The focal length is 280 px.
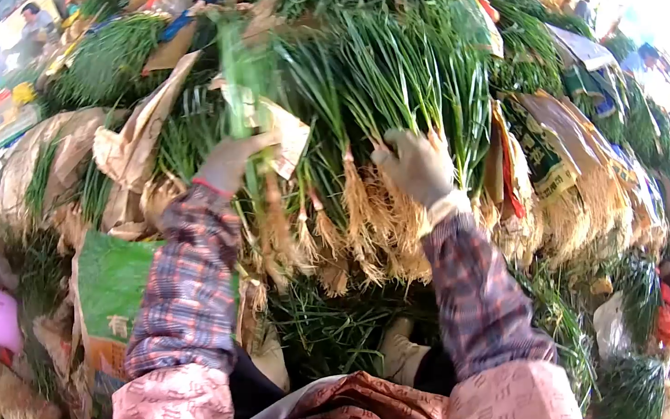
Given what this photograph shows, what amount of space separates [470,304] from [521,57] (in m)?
1.268

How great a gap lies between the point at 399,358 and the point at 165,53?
144.1 cm

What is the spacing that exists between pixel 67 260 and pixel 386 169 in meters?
1.098

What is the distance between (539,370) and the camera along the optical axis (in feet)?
0.656

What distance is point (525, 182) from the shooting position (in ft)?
2.075

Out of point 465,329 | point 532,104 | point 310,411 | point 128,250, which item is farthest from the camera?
point 532,104

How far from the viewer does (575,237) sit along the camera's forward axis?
653 millimetres

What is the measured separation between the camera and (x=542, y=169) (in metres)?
0.755

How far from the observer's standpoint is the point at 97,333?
543 millimetres

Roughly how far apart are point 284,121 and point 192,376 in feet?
1.581

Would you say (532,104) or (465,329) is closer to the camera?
(465,329)

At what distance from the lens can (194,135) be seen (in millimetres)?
669

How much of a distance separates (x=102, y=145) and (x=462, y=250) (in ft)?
2.511

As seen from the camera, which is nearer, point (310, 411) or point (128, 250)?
point (310, 411)

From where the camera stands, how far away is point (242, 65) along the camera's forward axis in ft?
1.337

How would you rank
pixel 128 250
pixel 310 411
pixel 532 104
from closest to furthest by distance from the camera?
pixel 310 411, pixel 128 250, pixel 532 104

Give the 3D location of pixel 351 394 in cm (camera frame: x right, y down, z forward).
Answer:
(2.8, 27.6, 35.7)

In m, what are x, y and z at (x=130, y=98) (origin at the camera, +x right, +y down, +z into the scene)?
(-0.916, -0.527, 0.960)

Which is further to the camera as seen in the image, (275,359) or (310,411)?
(275,359)

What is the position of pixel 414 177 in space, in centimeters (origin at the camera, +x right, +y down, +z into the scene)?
(10.0, -4.1, 34.6)

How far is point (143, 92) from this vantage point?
98.6 cm

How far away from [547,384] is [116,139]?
94.4 centimetres

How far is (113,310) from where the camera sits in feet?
1.891
